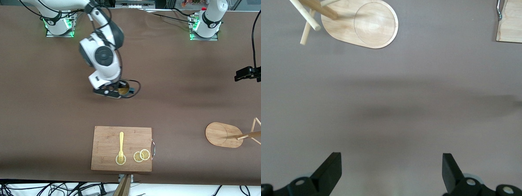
**Say whether the arm needs to shift left or right to align with the rack at (360, 23).**
left

**how much up/down does the arm need to go, in the gripper's frame, to face the rack at (360, 23) straight on**
up: 9.0 inches

**Measured only along the gripper's pointing direction, how far away from the fingertips is the rack at (360, 23)?**
13.7 inches

